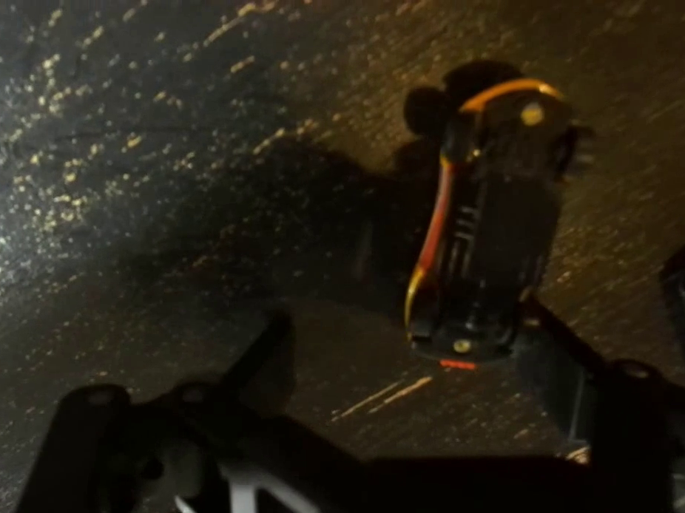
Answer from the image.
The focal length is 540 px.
For a two-finger grasp, how wide is the toy car at x=490, y=229 (centimetres)?

3.0 centimeters.

What is the distance between the camera and the toy car at x=490, y=229 (centimetres)?

12.9 centimeters.

How much length does the toy car at x=490, y=229 have (centimetres)?

7.2 centimeters.

